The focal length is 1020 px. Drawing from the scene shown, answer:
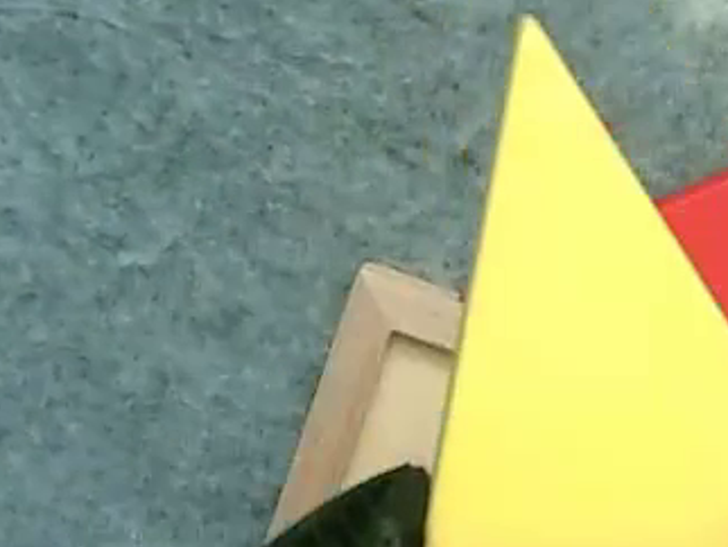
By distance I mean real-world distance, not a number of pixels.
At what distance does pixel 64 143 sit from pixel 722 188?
0.413 feet

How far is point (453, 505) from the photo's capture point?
0.400ft

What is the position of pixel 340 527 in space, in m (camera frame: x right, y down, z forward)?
(-0.003, 0.028, 0.113)

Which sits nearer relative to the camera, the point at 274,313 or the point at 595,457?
the point at 595,457

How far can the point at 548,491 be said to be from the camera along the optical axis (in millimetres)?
120

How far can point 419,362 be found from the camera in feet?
0.667

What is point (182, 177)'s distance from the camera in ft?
0.681

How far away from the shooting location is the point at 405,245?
0.202 m

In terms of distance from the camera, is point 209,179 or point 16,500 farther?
point 16,500

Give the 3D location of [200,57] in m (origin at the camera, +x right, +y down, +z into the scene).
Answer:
(-0.030, -0.041, 0.202)

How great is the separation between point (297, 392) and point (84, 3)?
0.276 ft

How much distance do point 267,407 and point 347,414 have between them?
2.1 cm

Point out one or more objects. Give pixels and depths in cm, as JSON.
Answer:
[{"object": "large yellow triangle", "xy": [607, 417], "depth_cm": 11.9}]

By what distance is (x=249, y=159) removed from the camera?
0.204m

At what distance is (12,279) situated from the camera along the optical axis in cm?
21.9

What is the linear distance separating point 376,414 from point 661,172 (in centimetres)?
7.5

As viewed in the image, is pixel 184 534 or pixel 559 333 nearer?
pixel 559 333

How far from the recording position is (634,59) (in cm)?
18.6
